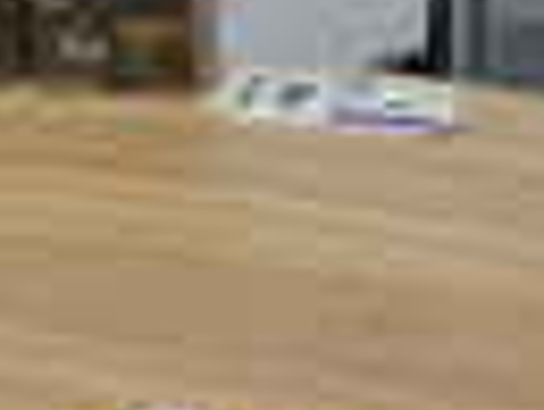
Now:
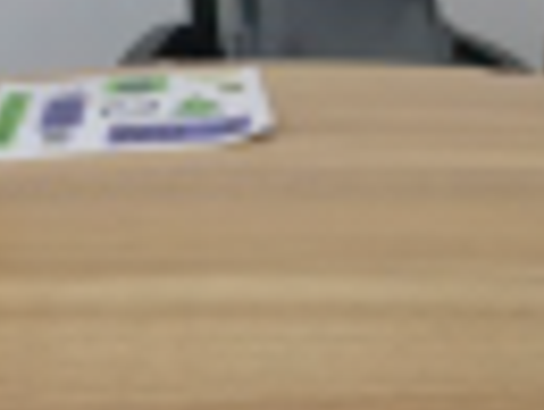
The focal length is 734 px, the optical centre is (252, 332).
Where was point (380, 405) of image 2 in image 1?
[472, 304]
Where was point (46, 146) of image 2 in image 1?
[276, 114]
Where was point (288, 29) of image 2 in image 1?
[509, 68]
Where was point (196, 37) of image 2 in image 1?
[427, 62]
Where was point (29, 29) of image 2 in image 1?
[279, 38]
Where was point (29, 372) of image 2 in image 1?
[232, 242]
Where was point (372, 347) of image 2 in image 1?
[479, 271]
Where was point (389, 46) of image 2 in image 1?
out of view
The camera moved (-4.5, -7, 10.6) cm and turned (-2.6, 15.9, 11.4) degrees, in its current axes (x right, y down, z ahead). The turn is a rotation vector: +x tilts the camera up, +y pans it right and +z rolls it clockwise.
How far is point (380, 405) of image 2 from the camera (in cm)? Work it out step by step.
In image 1: (472, 304)
Lens distortion: too large to triangulate
Estimated depth ~ 26.9 cm
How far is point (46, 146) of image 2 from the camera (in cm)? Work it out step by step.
In image 1: (276, 114)
Lens distortion: too large to triangulate
Estimated depth ~ 43.9 cm
